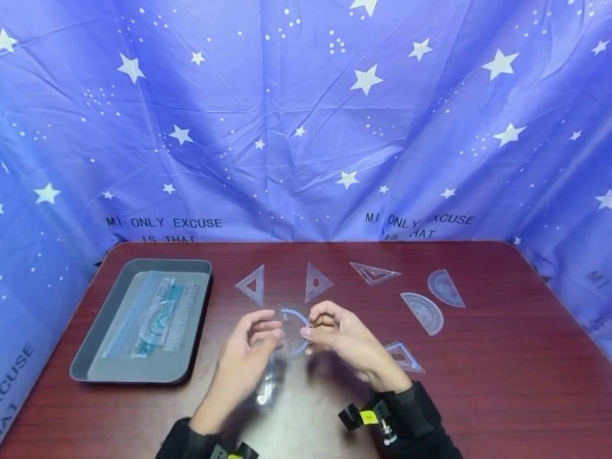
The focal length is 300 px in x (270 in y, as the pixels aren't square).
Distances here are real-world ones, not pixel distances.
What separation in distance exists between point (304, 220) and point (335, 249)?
0.121 metres

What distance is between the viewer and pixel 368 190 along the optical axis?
0.679 m

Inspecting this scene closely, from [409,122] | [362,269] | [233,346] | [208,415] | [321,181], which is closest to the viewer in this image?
[208,415]

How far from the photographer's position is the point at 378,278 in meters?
0.685

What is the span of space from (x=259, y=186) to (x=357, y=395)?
18.03 inches

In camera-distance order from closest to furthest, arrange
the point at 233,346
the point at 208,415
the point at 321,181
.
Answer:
the point at 208,415 < the point at 233,346 < the point at 321,181

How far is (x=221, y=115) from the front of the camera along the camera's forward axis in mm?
513

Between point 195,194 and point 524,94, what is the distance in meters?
0.632

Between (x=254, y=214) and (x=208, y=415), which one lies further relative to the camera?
(x=254, y=214)

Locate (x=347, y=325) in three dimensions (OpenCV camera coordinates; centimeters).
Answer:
(5.7, 15.0, 42.9)

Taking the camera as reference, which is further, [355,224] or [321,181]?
[355,224]

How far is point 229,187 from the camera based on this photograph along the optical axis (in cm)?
63.5

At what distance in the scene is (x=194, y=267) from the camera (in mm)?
666

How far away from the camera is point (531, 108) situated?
0.522 metres

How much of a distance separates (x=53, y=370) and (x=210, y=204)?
43.2cm

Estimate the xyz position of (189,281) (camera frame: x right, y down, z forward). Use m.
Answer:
(-0.254, 0.125, 0.639)

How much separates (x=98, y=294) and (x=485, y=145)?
81.1 centimetres

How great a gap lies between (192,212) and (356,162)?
383 millimetres

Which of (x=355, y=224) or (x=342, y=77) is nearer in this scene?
(x=342, y=77)

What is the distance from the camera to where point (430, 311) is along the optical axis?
24.72 inches

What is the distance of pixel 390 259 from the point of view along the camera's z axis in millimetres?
746

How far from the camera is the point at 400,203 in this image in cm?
70.4

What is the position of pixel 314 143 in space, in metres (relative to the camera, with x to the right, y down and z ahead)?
(0.015, -0.185, 0.584)
